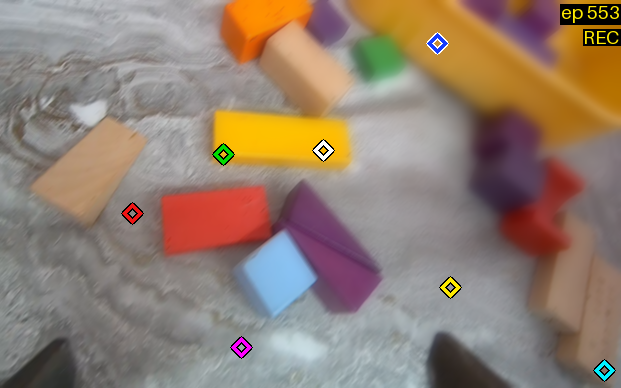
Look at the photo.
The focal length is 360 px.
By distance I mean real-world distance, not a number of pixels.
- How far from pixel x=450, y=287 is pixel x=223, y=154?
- 16.7 cm
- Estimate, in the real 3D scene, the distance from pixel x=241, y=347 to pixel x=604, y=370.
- 22.3 cm
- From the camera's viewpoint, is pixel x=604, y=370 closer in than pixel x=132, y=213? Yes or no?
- no
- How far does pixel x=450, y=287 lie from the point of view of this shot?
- 26.0 cm
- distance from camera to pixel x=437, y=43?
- 27.5 cm
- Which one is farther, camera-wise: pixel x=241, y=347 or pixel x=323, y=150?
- pixel x=323, y=150
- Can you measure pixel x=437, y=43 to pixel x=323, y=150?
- 12.2 cm
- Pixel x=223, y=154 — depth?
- 21.3 cm
